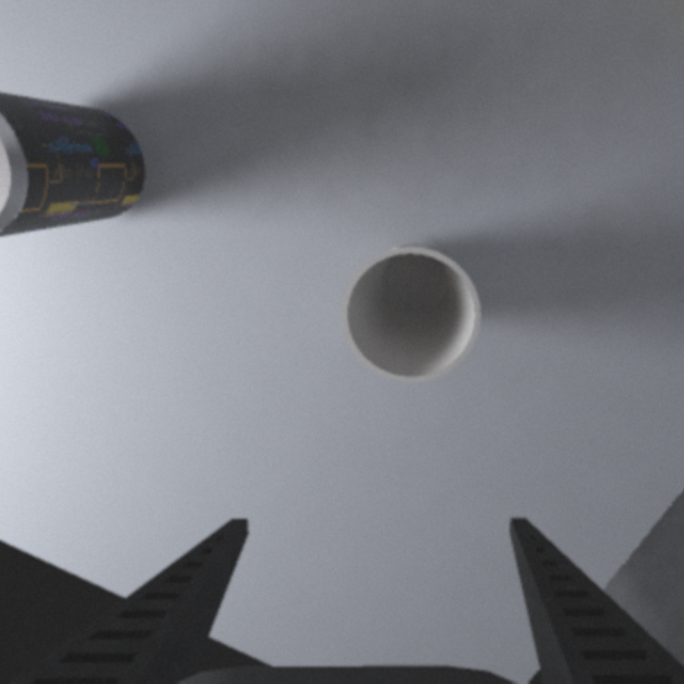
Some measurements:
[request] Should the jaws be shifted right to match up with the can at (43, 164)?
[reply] No
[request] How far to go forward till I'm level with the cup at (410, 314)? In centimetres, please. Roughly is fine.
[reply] Roughly 23 centimetres ahead of the tips.
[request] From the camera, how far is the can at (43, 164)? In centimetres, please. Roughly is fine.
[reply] Around 27 centimetres.
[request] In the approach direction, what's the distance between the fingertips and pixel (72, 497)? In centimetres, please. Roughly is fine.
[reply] 25 centimetres from the fingertips.
